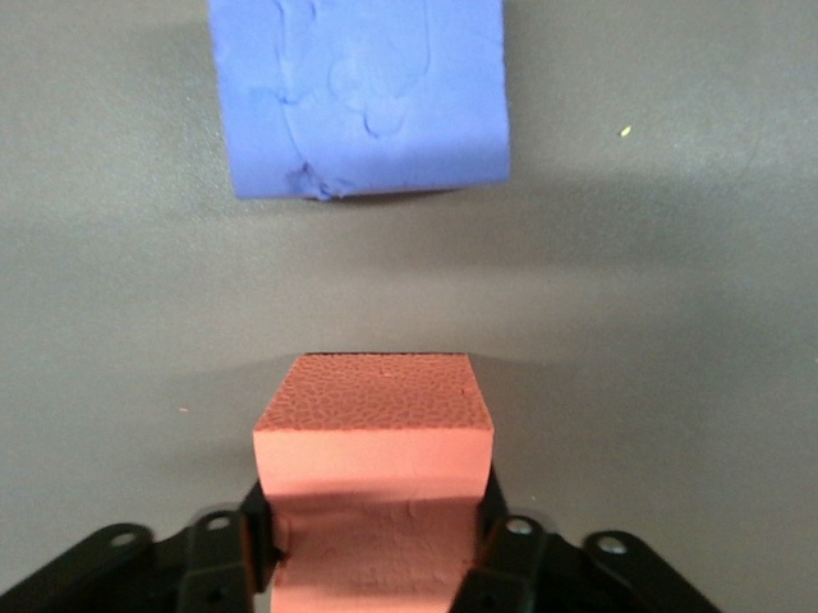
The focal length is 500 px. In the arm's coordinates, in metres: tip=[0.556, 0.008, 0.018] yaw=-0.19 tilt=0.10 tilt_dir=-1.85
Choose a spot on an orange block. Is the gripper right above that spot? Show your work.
Orange block: at (373, 480)
Where the gripper would land: (381, 499)
Offset right in the picture ≈ 0.001 m
Offset up in the picture ≈ 0.030 m
Picture right, in the arm's axes = (cos(yaw), sin(yaw)) = (cos(-0.19), sin(-0.19)) = (0.982, -0.189)
Picture up, in the arm's axes = (-sin(yaw), cos(yaw)) = (0.189, 0.982)
Move = offset right · picture right + offset up · picture up = 0.001 · (0.982, -0.189) + 0.030 · (0.189, 0.982) = (0.007, 0.029) m
Target = tip + move = (0.556, 0.008) + (0.007, 0.029) = (0.563, 0.037) m
Distance to move = √(0.007² + 0.029²) = 0.030 m
Lined up (within 0.02 m)? 0.030 ≥ 0.02, so no
